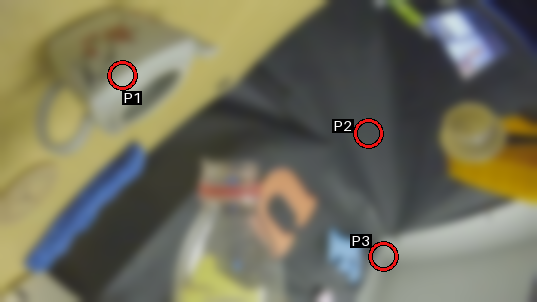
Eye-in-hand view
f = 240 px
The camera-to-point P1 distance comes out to 8.2cm.
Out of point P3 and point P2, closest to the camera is point P2.
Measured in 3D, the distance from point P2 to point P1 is 119.9cm.
